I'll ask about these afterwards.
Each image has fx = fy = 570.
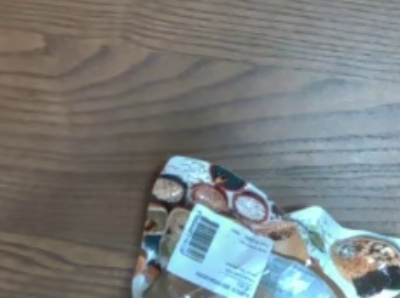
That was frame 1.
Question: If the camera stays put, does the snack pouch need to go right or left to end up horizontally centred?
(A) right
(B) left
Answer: (B)

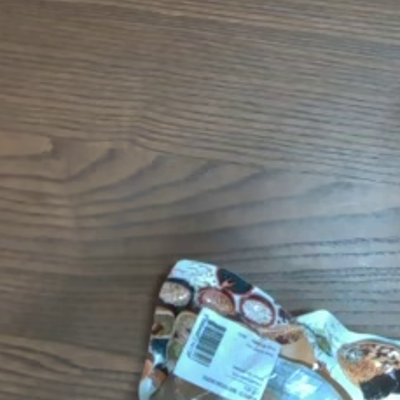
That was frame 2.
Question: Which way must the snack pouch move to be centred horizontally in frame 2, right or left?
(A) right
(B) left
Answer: (B)

